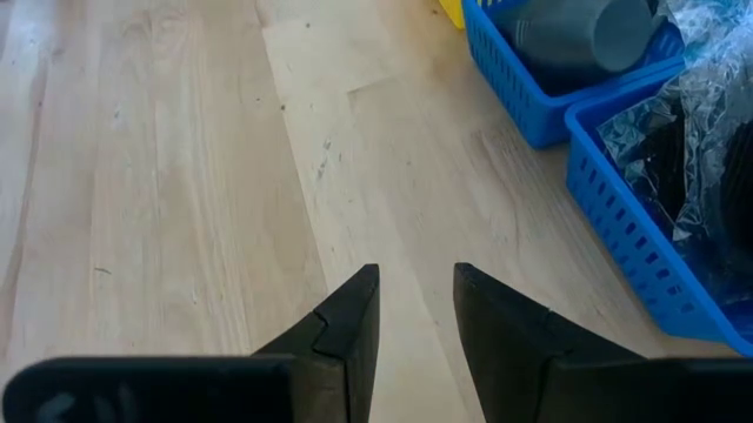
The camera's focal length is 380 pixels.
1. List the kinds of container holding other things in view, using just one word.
Baskets
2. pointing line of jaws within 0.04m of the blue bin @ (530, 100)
No
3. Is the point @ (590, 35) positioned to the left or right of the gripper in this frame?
Right
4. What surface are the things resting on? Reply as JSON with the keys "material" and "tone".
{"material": "wood", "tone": "light"}
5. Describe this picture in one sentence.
A black two-fingered gripper is held over a light wooden surface, with blue plastic baskets at the right holding a dark grey cup-like object and dark items in clear plastic wrapping.
